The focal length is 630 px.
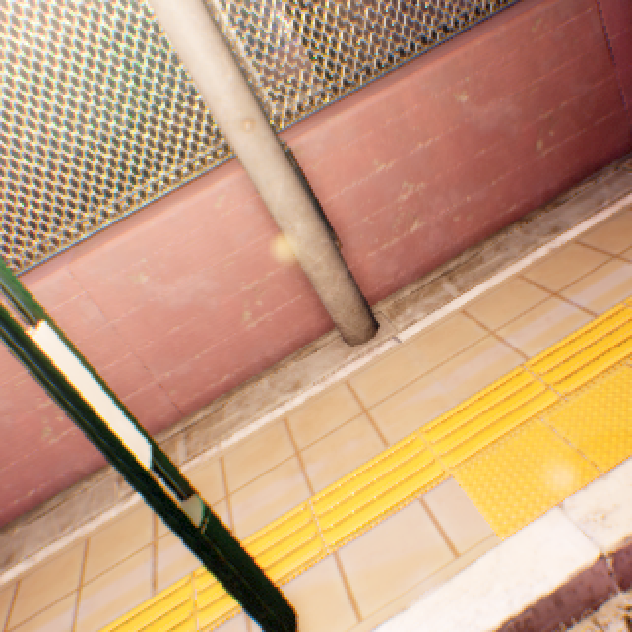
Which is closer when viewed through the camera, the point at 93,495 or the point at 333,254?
the point at 333,254

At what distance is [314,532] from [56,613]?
1.19 meters

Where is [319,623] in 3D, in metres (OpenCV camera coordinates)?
(0.02, 0.94, 1.90)

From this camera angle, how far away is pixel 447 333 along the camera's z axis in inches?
117

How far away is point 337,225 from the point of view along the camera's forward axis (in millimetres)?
3348

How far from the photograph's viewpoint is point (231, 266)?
10.8ft

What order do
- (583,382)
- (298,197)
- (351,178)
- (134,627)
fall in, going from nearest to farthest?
(583,382)
(134,627)
(298,197)
(351,178)

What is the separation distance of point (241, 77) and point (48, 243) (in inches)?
43.2

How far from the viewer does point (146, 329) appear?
3.32m

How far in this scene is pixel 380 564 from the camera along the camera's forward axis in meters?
1.97

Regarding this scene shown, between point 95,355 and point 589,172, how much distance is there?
289 cm

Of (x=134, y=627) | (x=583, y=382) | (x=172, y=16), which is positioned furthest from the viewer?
(x=172, y=16)

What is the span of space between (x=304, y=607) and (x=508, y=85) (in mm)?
2733

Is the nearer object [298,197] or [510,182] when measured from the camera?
[298,197]

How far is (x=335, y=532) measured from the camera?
2200 millimetres

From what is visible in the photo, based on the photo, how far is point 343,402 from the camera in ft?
9.56

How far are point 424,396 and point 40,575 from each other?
191 cm

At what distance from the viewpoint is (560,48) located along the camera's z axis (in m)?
3.29

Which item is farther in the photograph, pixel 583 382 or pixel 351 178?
pixel 351 178

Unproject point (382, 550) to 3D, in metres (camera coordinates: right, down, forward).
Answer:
(0.23, 0.77, 2.02)

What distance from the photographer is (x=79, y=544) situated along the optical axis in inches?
120

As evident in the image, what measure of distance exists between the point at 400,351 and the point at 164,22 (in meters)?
1.72

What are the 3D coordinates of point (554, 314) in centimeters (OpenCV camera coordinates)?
(105, -1, 265)
